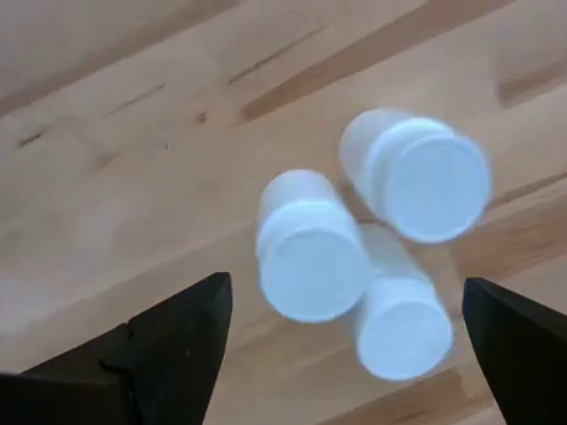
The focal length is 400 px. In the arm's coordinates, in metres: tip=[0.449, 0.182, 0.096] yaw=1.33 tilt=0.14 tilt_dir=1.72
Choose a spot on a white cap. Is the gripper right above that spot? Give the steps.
White cap: at (312, 260)
Where the gripper would land: (339, 264)
Offset right in the picture ≈ -0.009 m
Offset up in the picture ≈ 0.002 m
Picture right, in the arm's axes = (cos(yaw), sin(yaw)) = (cos(1.33), sin(1.33)) = (0.238, 0.971)
Picture up, in the arm's axes = (-sin(yaw), cos(yaw)) = (-0.971, 0.238)
Move = offset right × picture right + offset up × picture up = -0.009 × (0.238, 0.971) + 0.002 × (-0.971, 0.238) = (-0.004, -0.008) m
New position = tip + move = (0.449, 0.182) + (-0.004, -0.008) = (0.445, 0.174) m
Distance to move = √((-0.004)² + (-0.008)²) = 0.009 m
Lined up (within 0.02 m)? 0.009 < 0.02, so yes
